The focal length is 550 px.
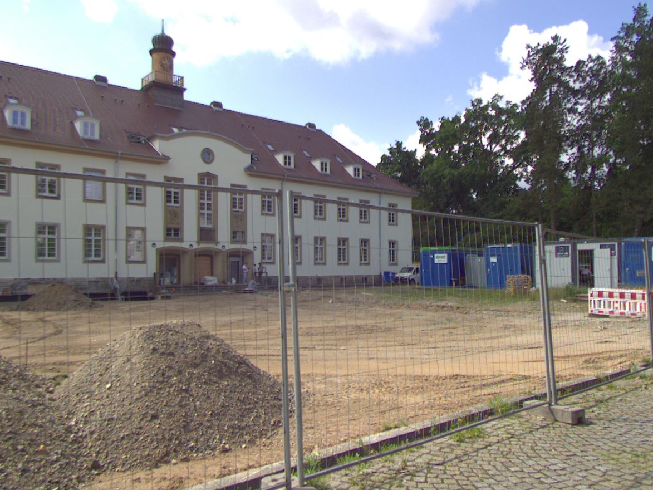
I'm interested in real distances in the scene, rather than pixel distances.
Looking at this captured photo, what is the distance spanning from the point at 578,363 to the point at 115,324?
15383 millimetres

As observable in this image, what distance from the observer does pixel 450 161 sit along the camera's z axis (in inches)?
2911

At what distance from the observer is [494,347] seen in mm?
14211

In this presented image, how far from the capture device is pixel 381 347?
563 inches

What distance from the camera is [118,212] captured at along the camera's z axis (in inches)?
1496

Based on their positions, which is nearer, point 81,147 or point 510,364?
point 510,364

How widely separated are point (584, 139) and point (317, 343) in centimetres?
5216

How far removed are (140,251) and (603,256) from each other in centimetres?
2958

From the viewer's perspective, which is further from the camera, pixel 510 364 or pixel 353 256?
pixel 353 256

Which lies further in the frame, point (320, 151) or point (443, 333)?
point (320, 151)

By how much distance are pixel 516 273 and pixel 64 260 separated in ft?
94.9

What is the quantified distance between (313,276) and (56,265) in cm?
2211

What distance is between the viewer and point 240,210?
44.9 meters

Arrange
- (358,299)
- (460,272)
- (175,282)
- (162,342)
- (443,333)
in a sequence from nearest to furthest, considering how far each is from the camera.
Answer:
(162,342)
(443,333)
(358,299)
(460,272)
(175,282)

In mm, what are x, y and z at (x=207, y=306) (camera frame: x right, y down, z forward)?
(-6427, 3195, 29463)

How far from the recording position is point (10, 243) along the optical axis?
33345 millimetres

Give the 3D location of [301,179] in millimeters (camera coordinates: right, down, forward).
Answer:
(-2267, -5592, 48784)

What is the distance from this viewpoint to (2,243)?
33.2 metres

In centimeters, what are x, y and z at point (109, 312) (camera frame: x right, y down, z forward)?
(-1011, 302, 2521)

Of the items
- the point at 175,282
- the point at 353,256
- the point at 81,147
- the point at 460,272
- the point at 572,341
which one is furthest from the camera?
the point at 353,256

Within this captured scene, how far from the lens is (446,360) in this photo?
12.0 m

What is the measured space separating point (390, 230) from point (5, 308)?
37945mm

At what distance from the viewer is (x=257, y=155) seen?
48.5 m
